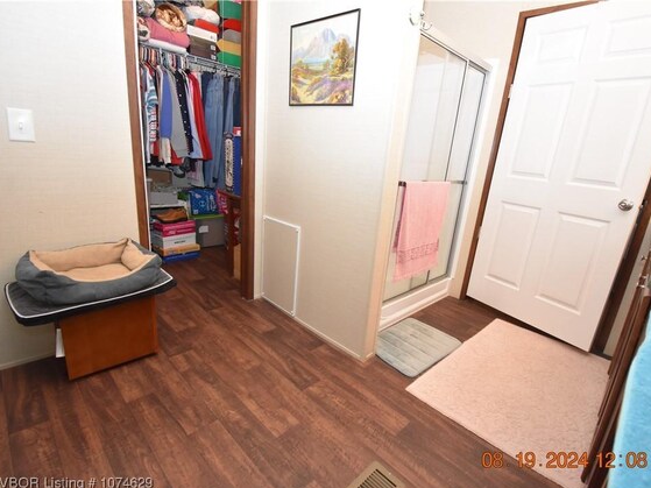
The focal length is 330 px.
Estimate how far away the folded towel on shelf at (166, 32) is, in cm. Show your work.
Opposite edges: (146, 24), (189, 42)
Physical span ≈ 36.8 cm
Span in the image = √((189 − 146)² + (42 − 24)²) = 47 px
Depth = focal length × physical span ÷ span in the image = 330 × 36.8 ÷ 47 = 258.4 cm
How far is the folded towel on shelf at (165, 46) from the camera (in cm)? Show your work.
Opposite edges: (146, 41), (187, 51)
Physical span ≈ 33.9 cm
Span in the image = √((187 − 146)² + (51 − 41)²) = 42 px
Depth = focal length × physical span ÷ span in the image = 330 × 33.9 ÷ 42 = 266.4 cm
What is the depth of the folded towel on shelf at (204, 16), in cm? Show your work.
Opposite edges: (184, 11), (219, 17)
Physical span ≈ 31.5 cm
Span in the image = √((219 − 184)² + (17 − 11)²) = 36 px
Depth = focal length × physical span ÷ span in the image = 330 × 31.5 ÷ 36 = 288.8 cm
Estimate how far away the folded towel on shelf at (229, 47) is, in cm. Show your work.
Opposite edges: (216, 43), (241, 49)
Physical span ≈ 23.6 cm
Span in the image = √((241 − 216)² + (49 − 43)²) = 26 px
Depth = focal length × physical span ÷ span in the image = 330 × 23.6 ÷ 26 = 299.5 cm
